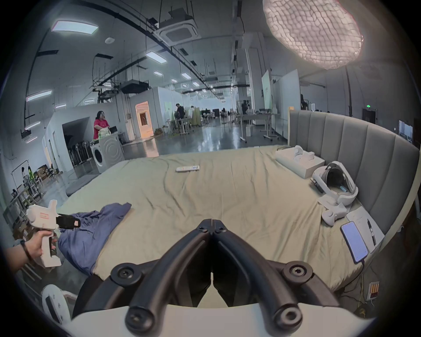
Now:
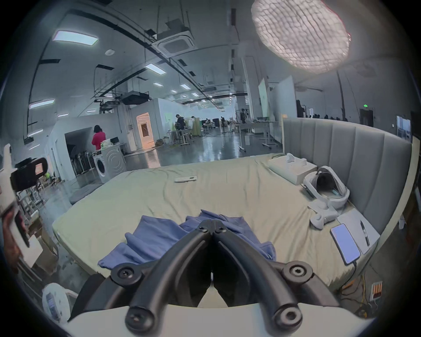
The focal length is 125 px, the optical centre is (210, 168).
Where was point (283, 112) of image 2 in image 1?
[287, 105]
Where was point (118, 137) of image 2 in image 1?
[116, 127]
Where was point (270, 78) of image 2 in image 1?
[273, 71]
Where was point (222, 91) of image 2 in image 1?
[223, 81]
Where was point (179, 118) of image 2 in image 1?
[179, 107]
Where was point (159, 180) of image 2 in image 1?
[158, 169]
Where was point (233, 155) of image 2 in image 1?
[232, 145]
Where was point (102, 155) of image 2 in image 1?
[100, 144]
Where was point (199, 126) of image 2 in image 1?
[199, 116]
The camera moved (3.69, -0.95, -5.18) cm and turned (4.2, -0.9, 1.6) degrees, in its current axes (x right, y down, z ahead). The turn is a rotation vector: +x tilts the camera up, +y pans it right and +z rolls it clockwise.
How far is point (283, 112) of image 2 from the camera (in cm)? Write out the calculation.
Match in image 1: (287, 105)
Lens distortion: too large to triangulate
Estimated depth ≈ 277.0 cm
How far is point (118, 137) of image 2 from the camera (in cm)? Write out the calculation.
Match in image 1: (116, 127)
Lens distortion: too large to triangulate
Estimated depth ≈ 650.7 cm
